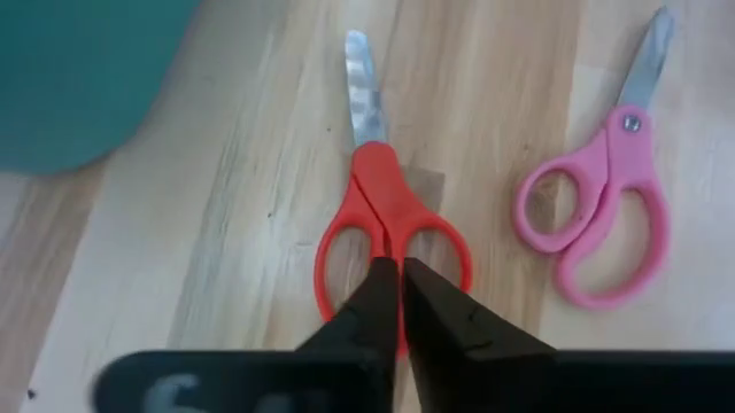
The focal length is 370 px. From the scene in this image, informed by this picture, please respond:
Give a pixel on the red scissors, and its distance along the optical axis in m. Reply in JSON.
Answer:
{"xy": [391, 201], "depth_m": 0.136}

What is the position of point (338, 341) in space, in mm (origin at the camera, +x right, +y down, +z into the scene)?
(-5, 21, 60)

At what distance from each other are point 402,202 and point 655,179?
98 millimetres

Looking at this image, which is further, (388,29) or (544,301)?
(388,29)

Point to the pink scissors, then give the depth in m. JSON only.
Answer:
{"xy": [597, 218], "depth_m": 0.138}

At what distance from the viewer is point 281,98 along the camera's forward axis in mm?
152

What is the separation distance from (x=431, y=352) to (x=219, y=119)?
12.3 cm

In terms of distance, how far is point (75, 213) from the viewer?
14.2 cm

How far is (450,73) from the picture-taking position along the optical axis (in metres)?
0.155

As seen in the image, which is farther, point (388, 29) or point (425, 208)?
point (388, 29)

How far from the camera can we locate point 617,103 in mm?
150

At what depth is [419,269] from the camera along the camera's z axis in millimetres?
96

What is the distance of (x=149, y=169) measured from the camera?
146 mm

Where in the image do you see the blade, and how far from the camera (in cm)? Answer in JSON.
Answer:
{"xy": [363, 92], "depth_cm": 14.5}

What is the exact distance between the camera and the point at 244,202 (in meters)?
0.144

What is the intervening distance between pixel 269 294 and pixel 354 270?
0.033m

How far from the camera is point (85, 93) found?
4.72 inches

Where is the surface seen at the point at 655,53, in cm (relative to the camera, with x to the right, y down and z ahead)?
(11.8, -6.5, 15.3)

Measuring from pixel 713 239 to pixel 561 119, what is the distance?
7.4cm
